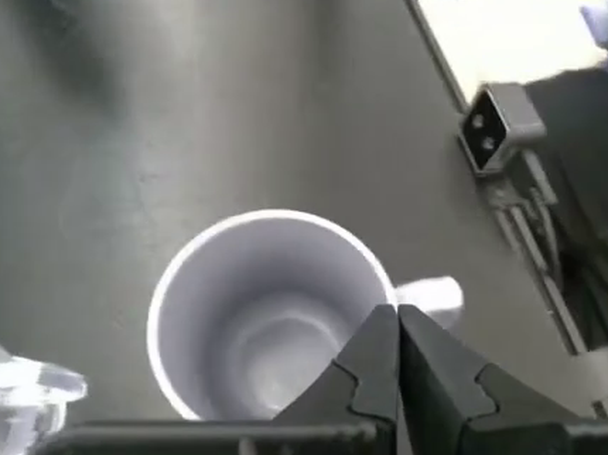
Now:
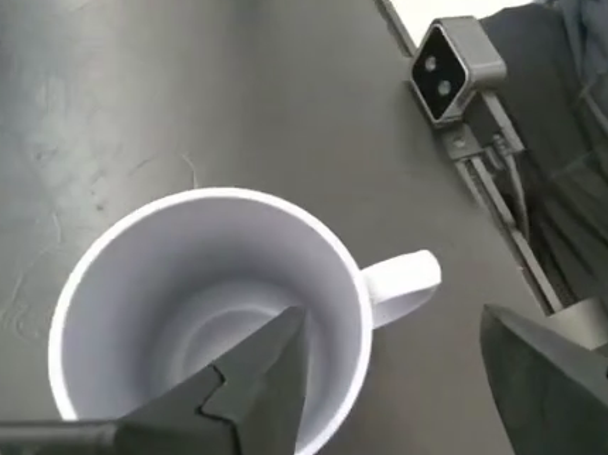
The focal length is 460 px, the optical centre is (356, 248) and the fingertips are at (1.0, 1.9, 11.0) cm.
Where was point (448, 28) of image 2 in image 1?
[495, 92]
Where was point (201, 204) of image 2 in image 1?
[272, 222]
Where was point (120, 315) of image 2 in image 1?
[198, 309]
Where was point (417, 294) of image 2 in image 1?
[442, 315]
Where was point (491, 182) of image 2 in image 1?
[527, 231]
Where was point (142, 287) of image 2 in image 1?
[214, 290]
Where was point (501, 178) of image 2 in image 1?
[537, 228]
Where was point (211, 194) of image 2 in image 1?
[280, 215]
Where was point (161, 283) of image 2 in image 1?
[231, 286]
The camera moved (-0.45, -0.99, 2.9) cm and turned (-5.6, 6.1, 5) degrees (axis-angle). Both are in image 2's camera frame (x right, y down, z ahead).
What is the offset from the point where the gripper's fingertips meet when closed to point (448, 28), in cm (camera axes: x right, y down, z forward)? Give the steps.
In image 1: (495, 92)
Lens distortion: small
Without the rotation = (495, 92) rotated by (5.6, -6.1, -5) degrees = (431, 35)
Parallax in x = 431 − 448 = -17 px
Pixels from centre = 431 − 356 = 75 px
Depth = (focal length × move right − pixels from centre × move ahead) ÷ parallax = (460 × (-0.45) − 75 × 2.9) ÷ (-17) = (-207 − 217.5) ÷ (-17) = -424.5 ÷ (-17) = 25.0 cm
Right of the camera ≈ 5.1 cm
Down from the camera ≈ -12.1 cm
Offset = (right, down, depth) − fingertips = (5.1, -12.1, 25.0) − (1.0, 1.9, 11.0) = (4.1, -14.0, 14.0) cm
Would closing now pinch that exact spot? no
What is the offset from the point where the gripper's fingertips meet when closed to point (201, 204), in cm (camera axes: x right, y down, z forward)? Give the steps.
In image 1: (272, 222)
Lens distortion: small
Without the rotation = (272, 222) rotated by (5.6, -6.1, -5) degrees = (215, 185)
Parallax in y = 185 − 204 = -19 px
Pixels from centre = 185 − 248 = -63 px
Depth = (focal length × move down − pixels from centre × move ahead) ÷ parallax = (460 × (-0.99) − (-63) × 2.9) ÷ (-19) = (-455.4 − (-182.7)) ÷ (-19) = -272.7 ÷ (-19) = 14.4 cm
Right of the camera = (x − centre x) × depth ÷ focal length = (201 − 356) × 14.4 ÷ 460 = -4.9 cm
Down from the camera = (y − centre y) × depth ÷ focal length = (204 − 248) × 14.4 ÷ 460 = -1.4 cm
Offset = (right, down, depth) − fingertips = (-4.9, -1.4, 14.4) − (1.0, 1.9, 11.0) = (-5.9, -3.3, 3.4) cm
Would closing now pinch that exact spot? no
